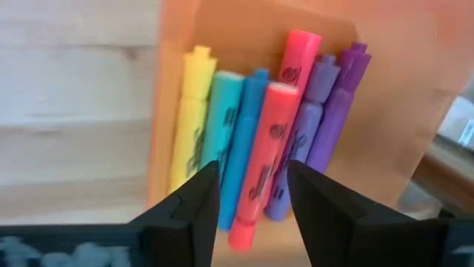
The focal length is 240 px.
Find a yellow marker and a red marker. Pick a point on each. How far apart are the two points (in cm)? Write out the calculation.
Yellow marker: at (200, 63), depth ≈ 13.3 cm
Red marker: at (280, 101), depth ≈ 13.1 cm
Difference across the image ≈ 4.8 cm
Depth difference = 13.3 - 13.1 = 0.2 cm
Total distance = √(difference across the image² + depth difference²) = √(4.8² + 0.2²) = 4.8 cm
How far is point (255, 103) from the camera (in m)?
0.143
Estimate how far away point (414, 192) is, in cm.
21.2
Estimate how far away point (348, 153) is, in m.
0.189
